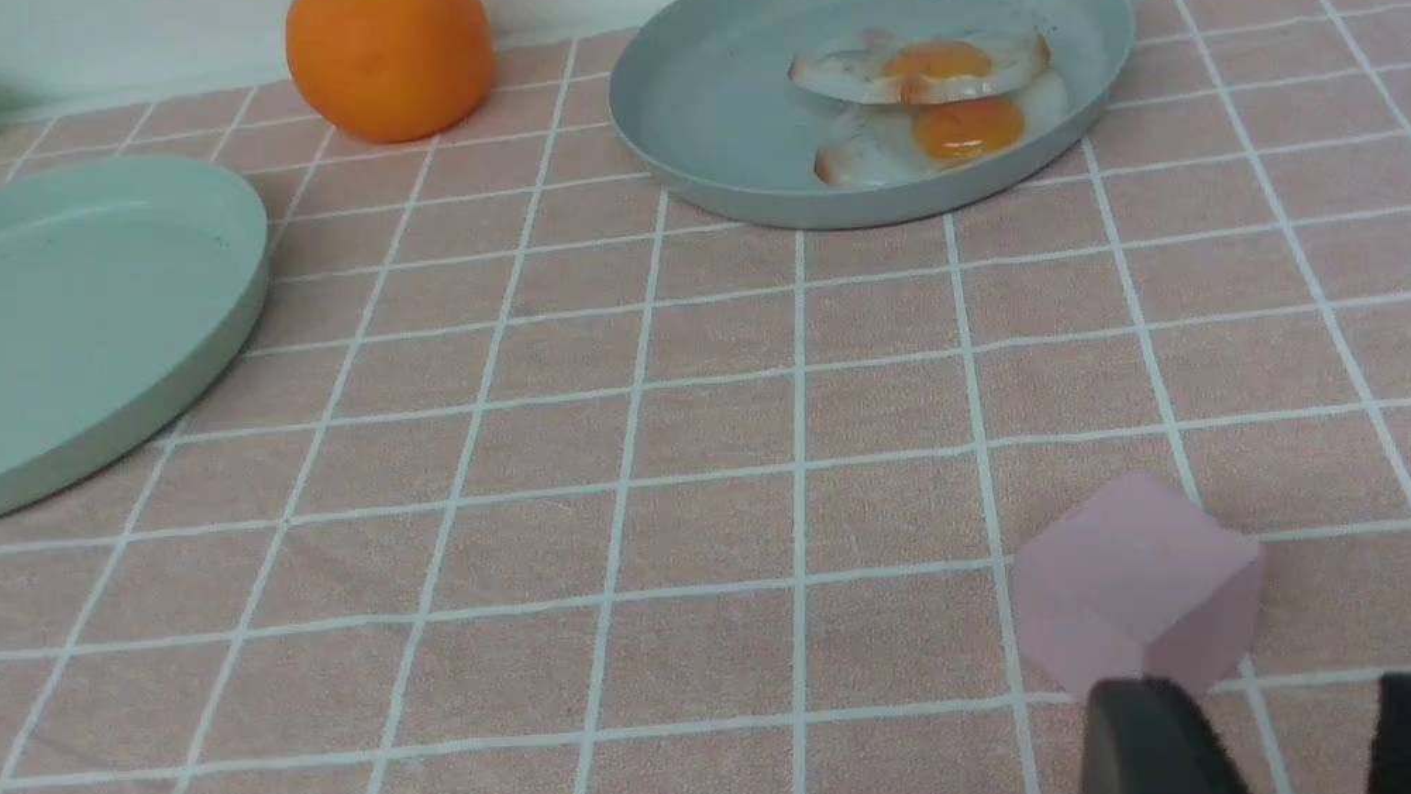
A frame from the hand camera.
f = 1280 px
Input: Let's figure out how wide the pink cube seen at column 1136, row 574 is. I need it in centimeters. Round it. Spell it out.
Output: Five centimetres.
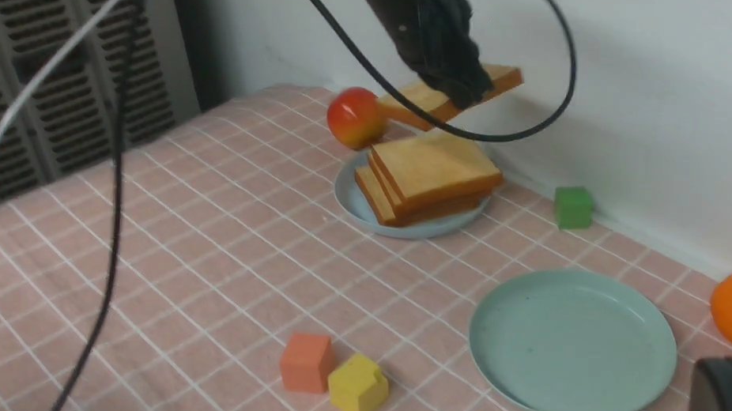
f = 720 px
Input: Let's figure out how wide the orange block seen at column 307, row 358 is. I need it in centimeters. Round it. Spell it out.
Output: Five centimetres.
